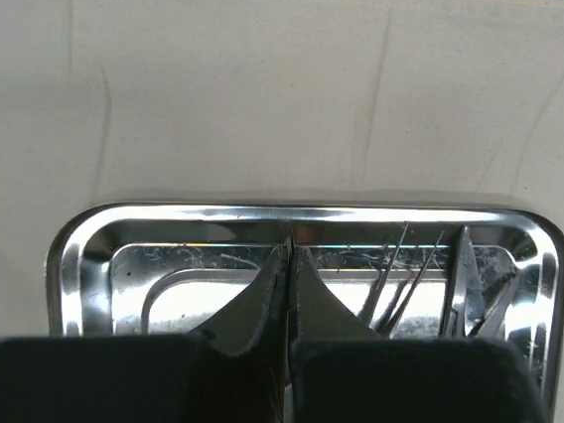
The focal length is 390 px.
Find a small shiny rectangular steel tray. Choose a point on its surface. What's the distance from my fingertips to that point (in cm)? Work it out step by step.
Where the fingertips would meet: at (293, 251), depth ≈ 14.8 cm
Small shiny rectangular steel tray: at (135, 268), depth ≈ 18.0 cm
Forward = object depth - fingertip depth = 18.0 - 14.8 = 3.2 cm
Right of the fingertips ≈ -7.6 cm
Down from the fingertips ≈ 1.3 cm
Straight-line distance = √(forward² + right² + down²) = √(3.2² + (-7.6)² + 1.3²) = 8.3 cm
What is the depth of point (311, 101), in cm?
17.8
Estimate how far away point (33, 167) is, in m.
0.17
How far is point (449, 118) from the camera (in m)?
0.18
